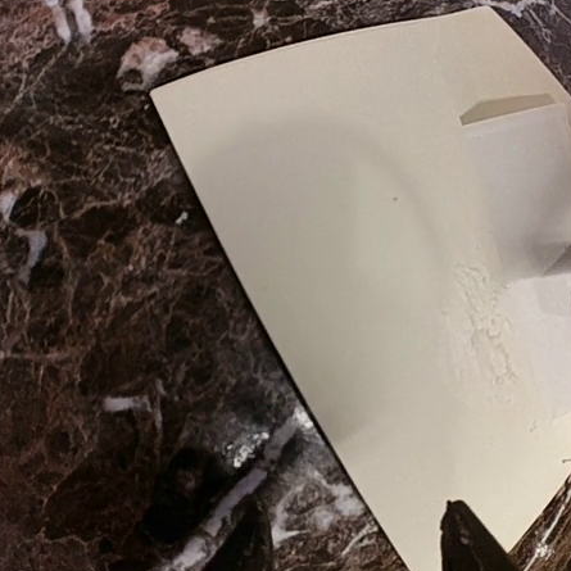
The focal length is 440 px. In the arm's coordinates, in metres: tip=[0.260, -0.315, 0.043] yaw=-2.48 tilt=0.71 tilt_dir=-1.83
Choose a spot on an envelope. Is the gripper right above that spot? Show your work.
Envelope: at (335, 153)
Spot straight below the gripper: (301, 482)
Gap right in the picture ≈ 0.012 m
Gap up in the picture ≈ 0.092 m
Picture right, in the arm's axes = (cos(yaw), sin(yaw)) = (cos(-2.48), sin(-2.48)) = (-0.789, -0.614)
Picture up, in the arm's axes = (-sin(yaw), cos(yaw)) = (0.614, -0.789)
Move = gap right · picture right + gap up · picture up = 0.012 · (-0.789, -0.614) + 0.092 · (0.614, -0.789) = (0.047, -0.080) m
Goal = tip + move = (0.260, -0.315) + (0.047, -0.080) = (0.307, -0.395) m
Distance to move = √(0.047² + (-0.080)²) = 0.093 m
Lined up (within 0.02 m)? 0.093 ≥ 0.02, so no
